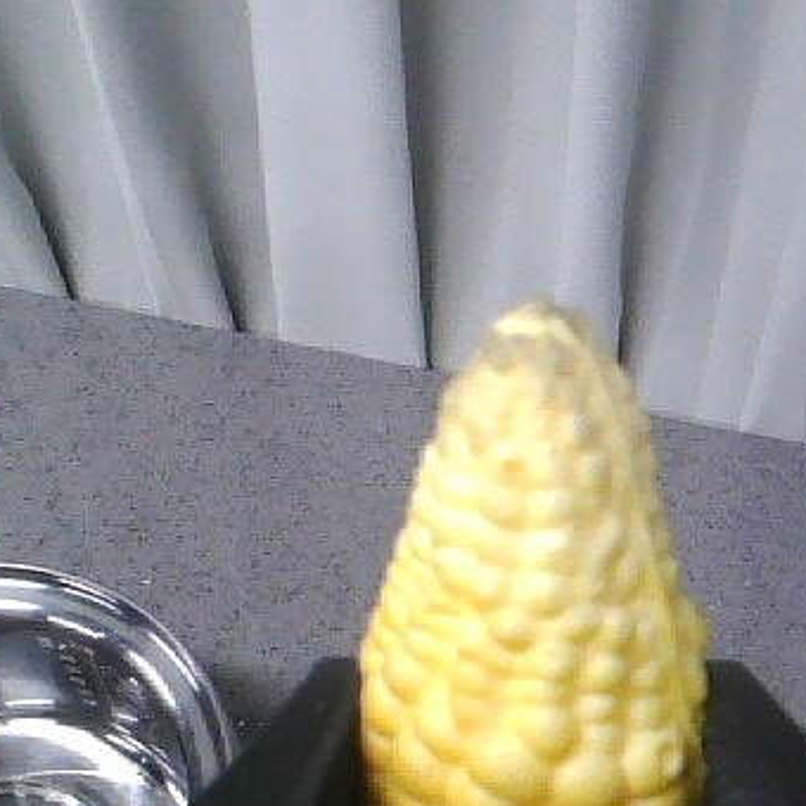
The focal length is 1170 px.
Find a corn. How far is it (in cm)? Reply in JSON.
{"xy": [532, 650], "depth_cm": 9.9}
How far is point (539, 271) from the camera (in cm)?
68.0
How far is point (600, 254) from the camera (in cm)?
63.0
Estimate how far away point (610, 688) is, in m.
0.100
